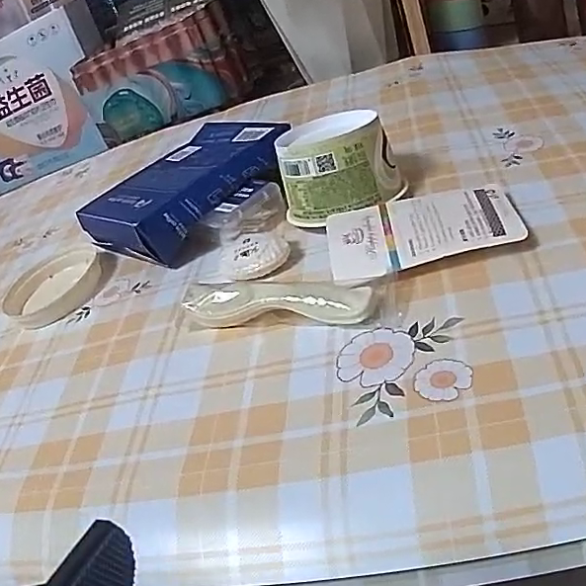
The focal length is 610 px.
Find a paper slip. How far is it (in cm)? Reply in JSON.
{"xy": [418, 230], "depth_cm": 33.9}
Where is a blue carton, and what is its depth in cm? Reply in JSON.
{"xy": [143, 216], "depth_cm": 38.1}
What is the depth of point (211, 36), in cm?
65.6
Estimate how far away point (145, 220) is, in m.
0.379
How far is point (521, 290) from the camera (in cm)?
30.5
